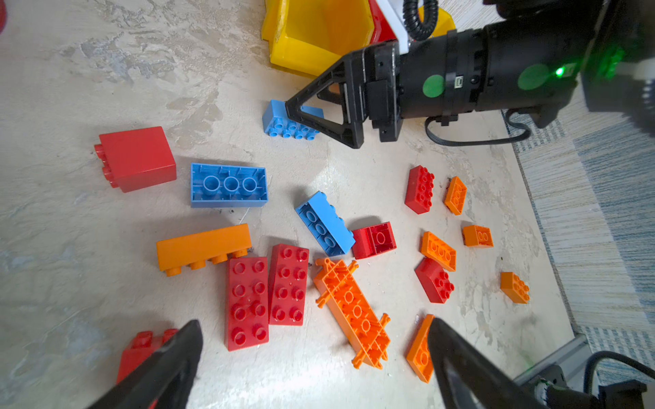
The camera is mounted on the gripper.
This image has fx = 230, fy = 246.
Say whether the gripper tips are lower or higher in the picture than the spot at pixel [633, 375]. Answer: Higher.
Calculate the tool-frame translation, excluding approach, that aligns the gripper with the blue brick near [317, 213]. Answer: Right by 0.1 centimetres, down by 2.6 centimetres.
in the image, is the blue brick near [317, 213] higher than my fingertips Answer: Yes.
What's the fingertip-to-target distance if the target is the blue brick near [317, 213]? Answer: Approx. 13.5 centimetres.
